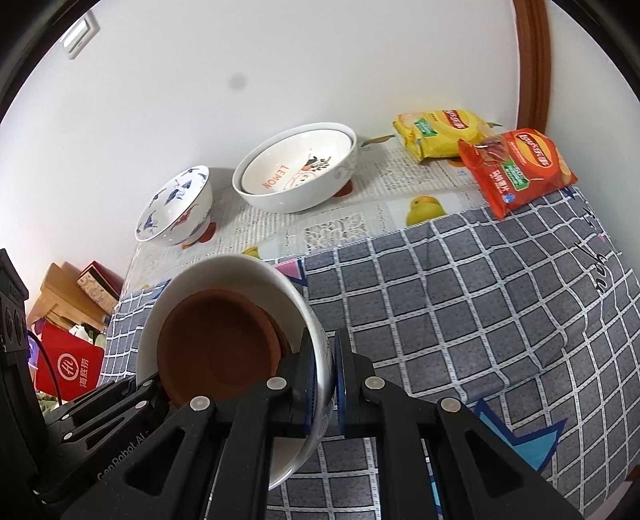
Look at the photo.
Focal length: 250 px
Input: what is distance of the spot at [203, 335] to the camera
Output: 0.122 meters or so.
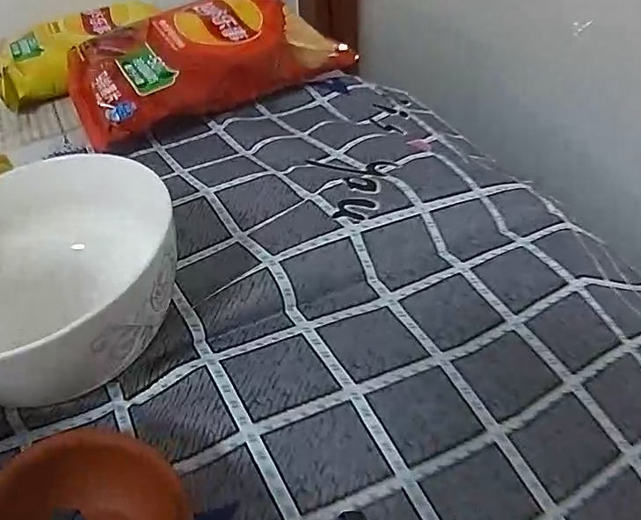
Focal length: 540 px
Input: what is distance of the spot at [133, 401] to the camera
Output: 0.197 meters or so.
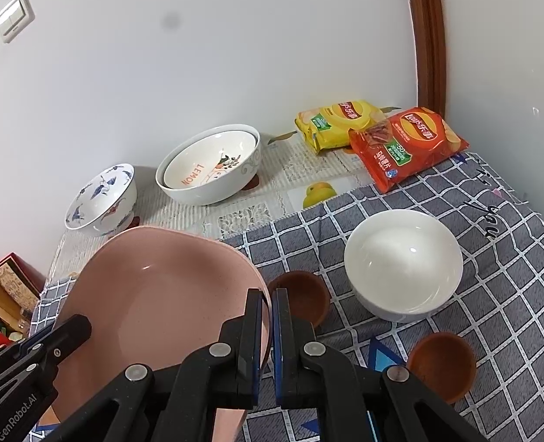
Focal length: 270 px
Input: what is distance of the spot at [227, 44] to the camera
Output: 0.420 meters or so.
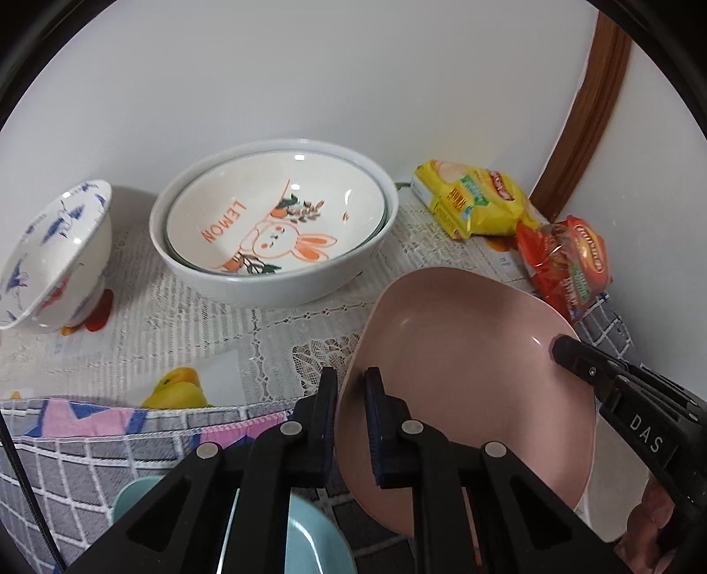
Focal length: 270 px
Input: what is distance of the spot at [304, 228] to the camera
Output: 0.240 meters or so.
